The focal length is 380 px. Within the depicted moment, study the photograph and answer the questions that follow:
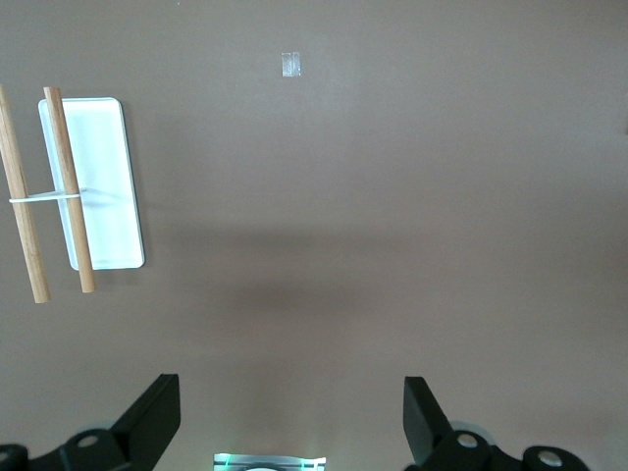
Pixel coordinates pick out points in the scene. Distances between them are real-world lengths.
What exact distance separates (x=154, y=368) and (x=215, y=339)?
0.113 metres

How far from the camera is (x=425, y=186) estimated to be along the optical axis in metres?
0.555

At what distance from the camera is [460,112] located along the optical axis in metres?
0.531

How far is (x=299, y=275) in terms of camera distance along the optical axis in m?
0.580

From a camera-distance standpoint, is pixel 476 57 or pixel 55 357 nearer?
pixel 476 57

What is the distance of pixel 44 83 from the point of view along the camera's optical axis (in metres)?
0.502

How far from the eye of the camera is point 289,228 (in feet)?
1.844

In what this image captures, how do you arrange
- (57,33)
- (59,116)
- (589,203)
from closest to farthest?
(59,116) < (57,33) < (589,203)

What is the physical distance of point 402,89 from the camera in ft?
1.708

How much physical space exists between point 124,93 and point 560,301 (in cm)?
72.4

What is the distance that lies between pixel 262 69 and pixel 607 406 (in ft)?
2.604

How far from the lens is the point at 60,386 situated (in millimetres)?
610

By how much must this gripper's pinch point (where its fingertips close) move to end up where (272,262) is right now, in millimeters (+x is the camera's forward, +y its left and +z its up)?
(409, 57, 28)

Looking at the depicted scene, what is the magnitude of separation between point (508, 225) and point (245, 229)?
0.396 m

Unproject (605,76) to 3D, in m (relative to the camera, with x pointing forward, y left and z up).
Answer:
(0.526, -0.403, 0.228)

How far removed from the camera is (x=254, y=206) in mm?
552

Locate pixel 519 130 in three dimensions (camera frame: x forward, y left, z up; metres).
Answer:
(0.540, -0.289, 0.157)

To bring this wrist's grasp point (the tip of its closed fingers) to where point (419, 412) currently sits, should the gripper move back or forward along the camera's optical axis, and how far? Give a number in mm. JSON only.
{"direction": "back", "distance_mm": 40}

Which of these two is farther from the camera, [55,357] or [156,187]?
[55,357]

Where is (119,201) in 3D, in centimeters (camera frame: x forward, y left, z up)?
(53.9, 28.2, 5.4)

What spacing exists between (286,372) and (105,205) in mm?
374

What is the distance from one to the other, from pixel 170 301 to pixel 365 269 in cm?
30.4

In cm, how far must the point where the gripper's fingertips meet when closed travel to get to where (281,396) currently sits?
50.9

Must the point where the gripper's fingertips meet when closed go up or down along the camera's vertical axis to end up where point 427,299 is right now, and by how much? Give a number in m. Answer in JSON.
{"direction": "down", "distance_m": 0.032}

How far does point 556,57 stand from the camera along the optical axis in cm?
51.8

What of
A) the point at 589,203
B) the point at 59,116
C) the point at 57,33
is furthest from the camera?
the point at 589,203
